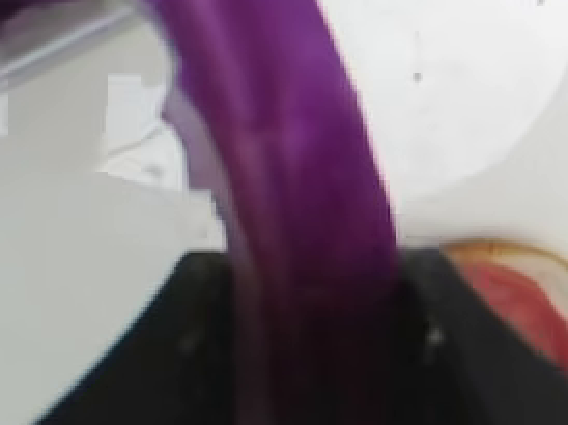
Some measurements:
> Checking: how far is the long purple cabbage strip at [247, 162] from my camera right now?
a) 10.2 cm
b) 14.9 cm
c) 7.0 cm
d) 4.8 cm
a) 10.2 cm
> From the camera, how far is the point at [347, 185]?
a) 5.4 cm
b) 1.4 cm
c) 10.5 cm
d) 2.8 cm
c) 10.5 cm
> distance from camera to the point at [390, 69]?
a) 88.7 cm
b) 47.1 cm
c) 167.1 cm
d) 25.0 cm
d) 25.0 cm
